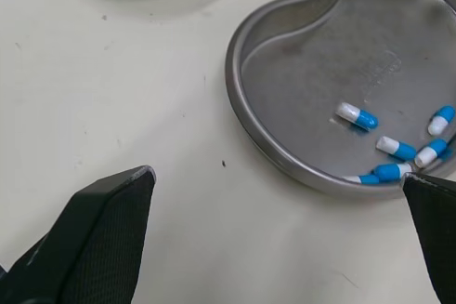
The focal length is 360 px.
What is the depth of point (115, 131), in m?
0.156
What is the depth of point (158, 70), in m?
0.169
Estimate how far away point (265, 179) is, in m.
0.160
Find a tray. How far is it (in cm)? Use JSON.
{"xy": [404, 35], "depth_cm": 20.3}
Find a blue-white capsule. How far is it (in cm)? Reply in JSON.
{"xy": [346, 112], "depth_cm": 17.6}
